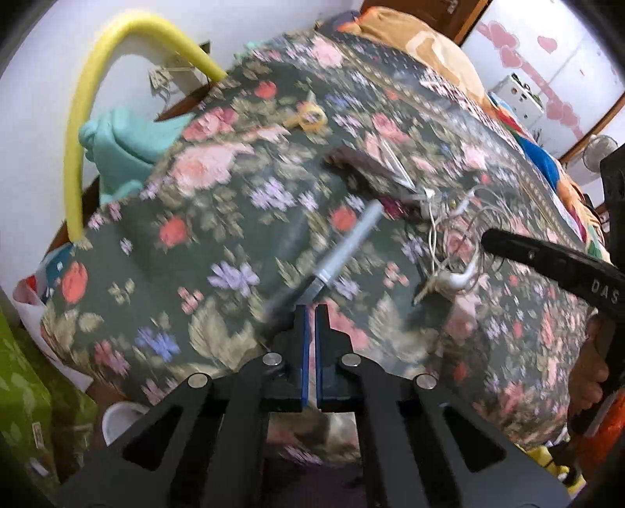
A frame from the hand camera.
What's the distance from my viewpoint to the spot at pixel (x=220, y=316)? 12.9 centimetres
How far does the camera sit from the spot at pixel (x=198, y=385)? 6.2 centimetres
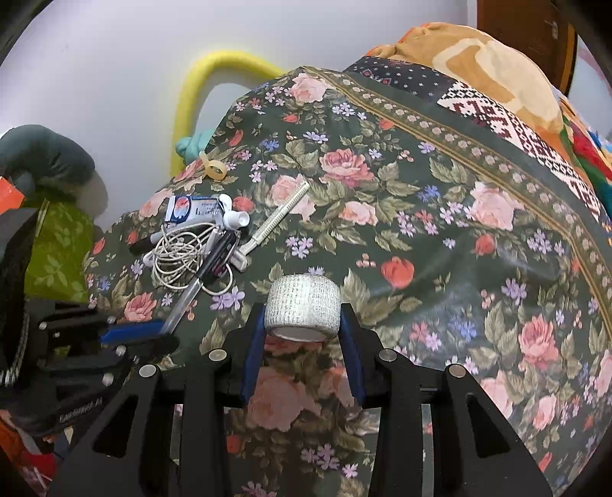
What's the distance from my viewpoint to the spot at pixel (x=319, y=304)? 10.0 centimetres
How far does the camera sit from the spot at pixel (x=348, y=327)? 9.7 centimetres
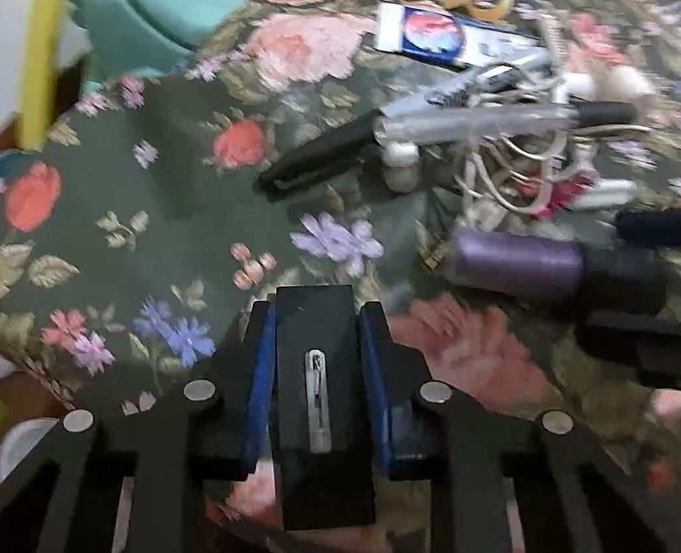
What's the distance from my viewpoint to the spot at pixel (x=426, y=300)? 13.6 centimetres
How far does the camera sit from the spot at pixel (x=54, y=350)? 10.4 centimetres
